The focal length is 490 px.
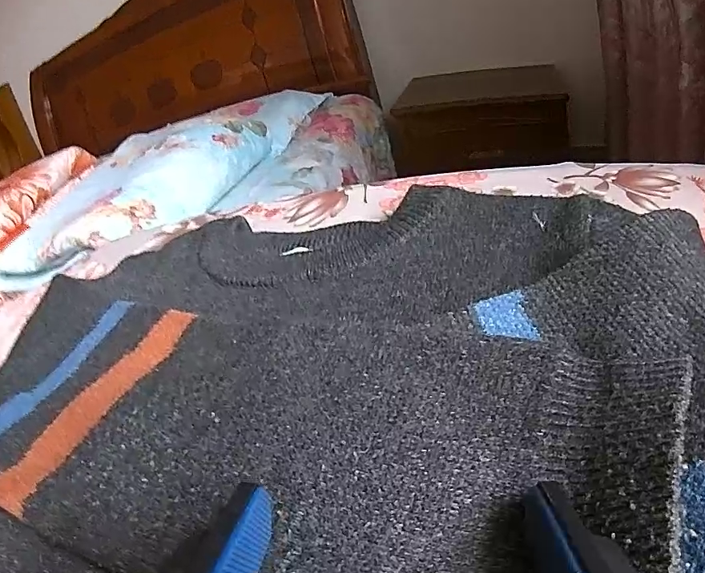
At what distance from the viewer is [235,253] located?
298 mm

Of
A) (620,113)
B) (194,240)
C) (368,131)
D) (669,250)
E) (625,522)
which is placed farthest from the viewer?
(368,131)

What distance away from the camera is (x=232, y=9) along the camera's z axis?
149.5cm

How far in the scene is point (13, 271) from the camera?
35.55 inches

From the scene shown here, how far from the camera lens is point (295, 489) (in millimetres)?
135

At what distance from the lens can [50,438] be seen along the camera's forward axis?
191 mm

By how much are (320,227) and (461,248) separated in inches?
3.69

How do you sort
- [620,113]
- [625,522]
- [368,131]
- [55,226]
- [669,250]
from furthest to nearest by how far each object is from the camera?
1. [368,131]
2. [620,113]
3. [55,226]
4. [669,250]
5. [625,522]

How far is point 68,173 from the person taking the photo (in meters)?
1.285

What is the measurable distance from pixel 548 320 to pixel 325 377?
0.273 feet

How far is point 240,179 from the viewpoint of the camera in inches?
43.28

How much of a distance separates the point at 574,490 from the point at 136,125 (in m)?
2.077

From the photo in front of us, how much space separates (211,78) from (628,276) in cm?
177.5

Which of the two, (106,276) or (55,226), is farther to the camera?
(55,226)

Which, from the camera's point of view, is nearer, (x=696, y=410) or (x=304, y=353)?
(x=696, y=410)

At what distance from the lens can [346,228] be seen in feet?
0.934

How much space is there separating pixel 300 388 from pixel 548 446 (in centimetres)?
8.9

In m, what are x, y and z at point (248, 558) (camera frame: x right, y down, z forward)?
(-0.023, 0.056, 0.091)

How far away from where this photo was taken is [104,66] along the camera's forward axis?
1.714 meters

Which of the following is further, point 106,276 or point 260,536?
point 106,276

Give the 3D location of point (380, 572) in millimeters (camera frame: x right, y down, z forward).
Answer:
(6, 69, 105)

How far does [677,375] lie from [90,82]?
224.2 centimetres

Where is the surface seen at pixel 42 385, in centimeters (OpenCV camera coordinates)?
(-17.7, 4.8, 23.5)
